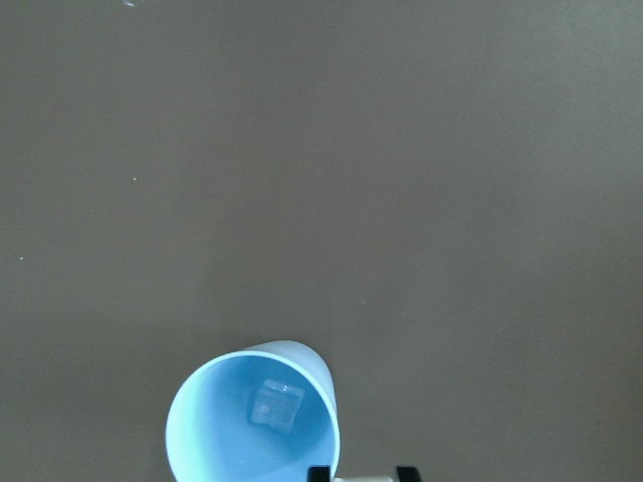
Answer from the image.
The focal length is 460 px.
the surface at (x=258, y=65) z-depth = 29.1 cm
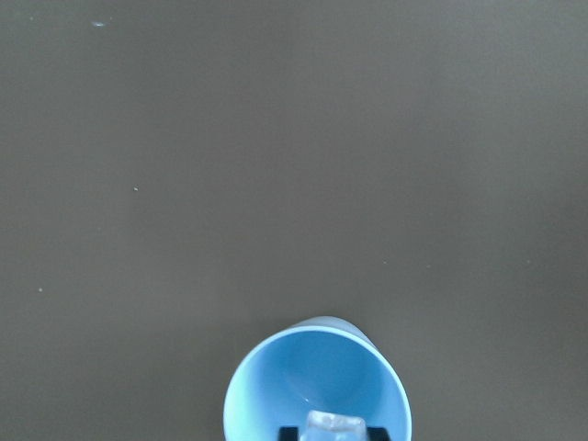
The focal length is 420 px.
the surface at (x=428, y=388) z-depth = 24.7 cm
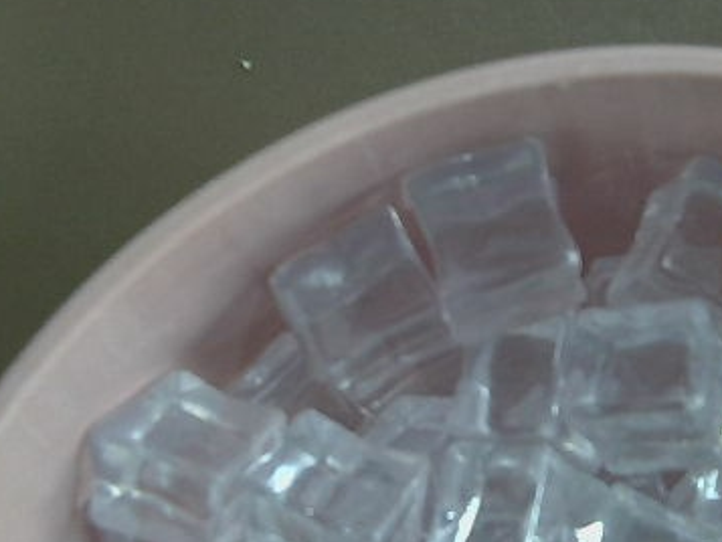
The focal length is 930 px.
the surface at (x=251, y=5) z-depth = 20.9 cm
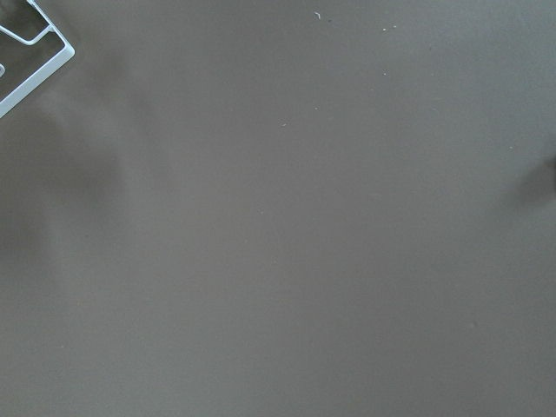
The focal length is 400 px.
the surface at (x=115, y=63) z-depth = 37.1 cm
